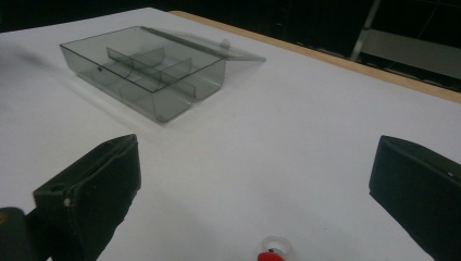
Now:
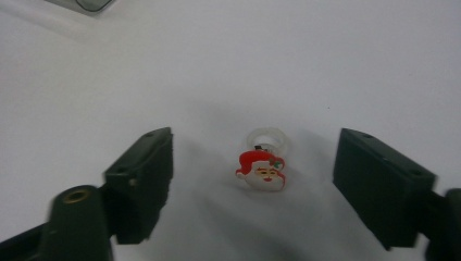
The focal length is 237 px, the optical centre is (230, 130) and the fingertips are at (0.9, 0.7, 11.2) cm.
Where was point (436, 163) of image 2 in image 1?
out of view
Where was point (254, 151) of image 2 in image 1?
[269, 254]
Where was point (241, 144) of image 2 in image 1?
[257, 245]
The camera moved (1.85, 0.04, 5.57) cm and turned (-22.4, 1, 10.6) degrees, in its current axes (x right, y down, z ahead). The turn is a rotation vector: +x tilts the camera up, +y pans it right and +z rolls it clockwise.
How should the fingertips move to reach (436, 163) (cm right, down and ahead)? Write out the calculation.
Match in image 1: out of view, so can't triangulate
Estimated depth: about 12.2 cm
Right of the camera = (x - centre x) * depth / focal length = (436 - 230) * 12.2 / 237 = 10.6 cm
Down from the camera = (y - centre y) * depth / focal length = (163 - 130) * 12.2 / 237 = 1.7 cm
Offset = (right, down, depth) - fingertips = (10.6, 1.7, 12.2) - (0.9, 0.7, 11.2) = (9.7, 1.0, 1.0) cm
If I closed now, would that point be between the fingertips? no
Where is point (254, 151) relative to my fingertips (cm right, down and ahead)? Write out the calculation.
Match in image 1: (269, 254)
Lens distortion: small, but the parallax is too slight for a reliable depth
Estimated depth: about 10.3 cm
Right of the camera = (x - centre x) * depth / focal length = (254 - 230) * 10.3 / 237 = 1.0 cm
Down from the camera = (y - centre y) * depth / focal length = (151 - 130) * 10.3 / 237 = 0.9 cm
Offset = (right, down, depth) - fingertips = (1.0, 0.9, 10.3) - (0.9, 0.7, 11.2) = (0.1, 0.2, -0.9) cm
If I closed now, would that point be between the fingertips? yes
